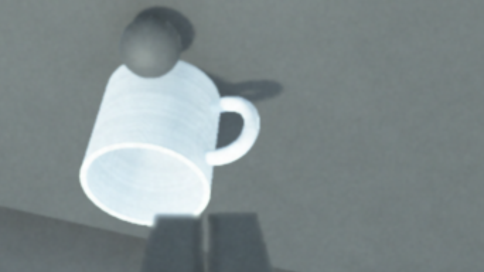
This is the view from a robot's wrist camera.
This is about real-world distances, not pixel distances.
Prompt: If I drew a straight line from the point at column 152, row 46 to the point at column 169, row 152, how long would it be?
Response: 7.0 centimeters.

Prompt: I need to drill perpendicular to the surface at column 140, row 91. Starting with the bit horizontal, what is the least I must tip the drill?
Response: 0 degrees.

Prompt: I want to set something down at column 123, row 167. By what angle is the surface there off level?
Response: 90 degrees.

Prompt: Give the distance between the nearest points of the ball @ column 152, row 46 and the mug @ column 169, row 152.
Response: 0.5 centimeters.

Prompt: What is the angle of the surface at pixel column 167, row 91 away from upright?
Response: 0 degrees.

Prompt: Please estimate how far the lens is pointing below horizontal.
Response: 42 degrees.

